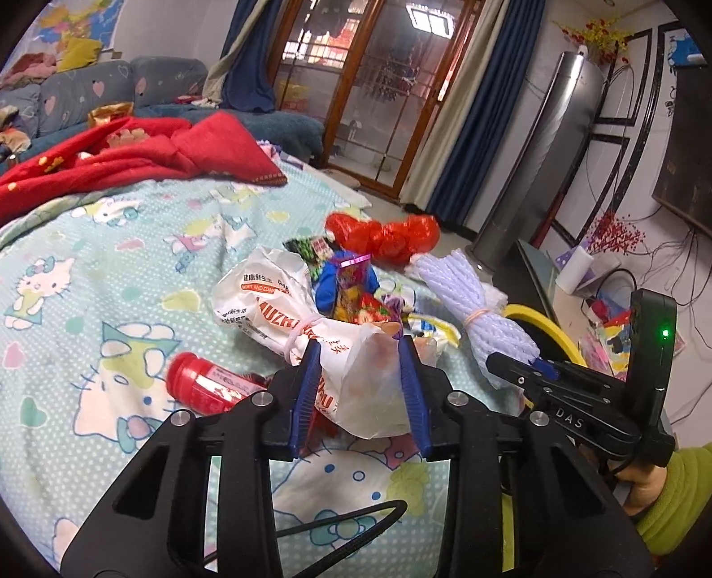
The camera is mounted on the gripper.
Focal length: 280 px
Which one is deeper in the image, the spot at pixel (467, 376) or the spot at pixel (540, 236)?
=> the spot at pixel (540, 236)
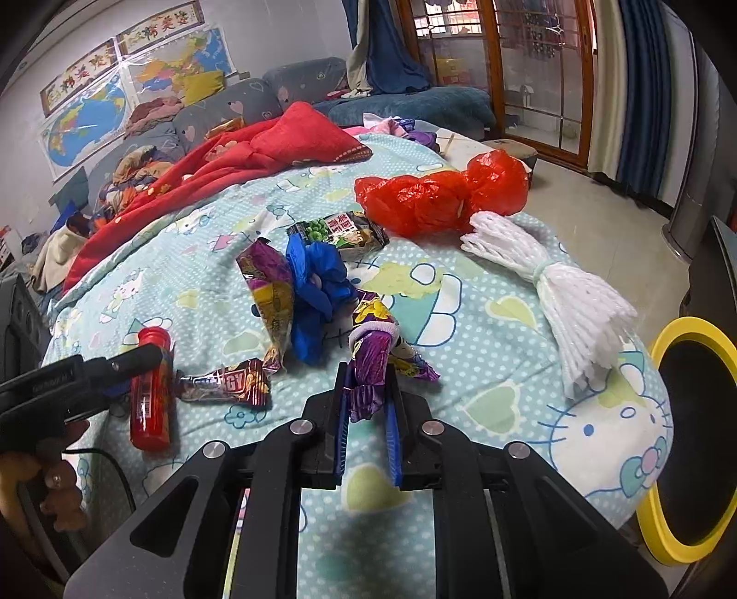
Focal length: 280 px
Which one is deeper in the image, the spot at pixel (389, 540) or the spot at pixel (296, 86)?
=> the spot at pixel (296, 86)
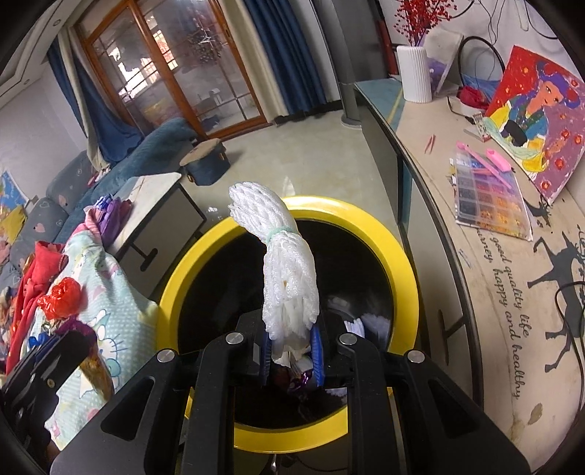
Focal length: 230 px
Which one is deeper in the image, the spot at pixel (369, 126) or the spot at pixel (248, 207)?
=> the spot at pixel (369, 126)
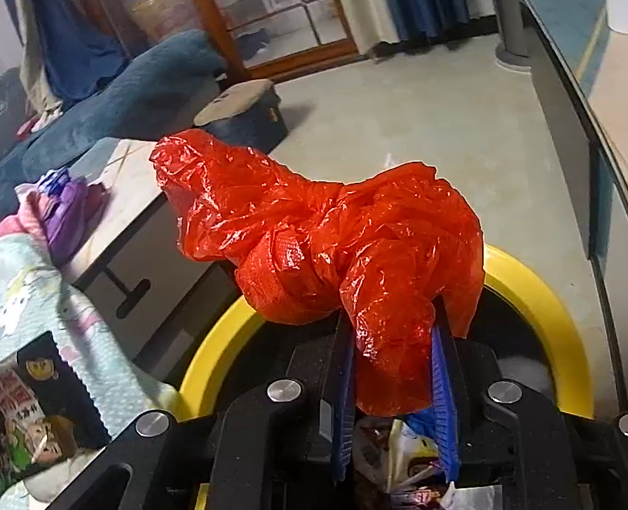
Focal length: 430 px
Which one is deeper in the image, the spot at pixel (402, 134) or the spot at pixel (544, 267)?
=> the spot at pixel (402, 134)
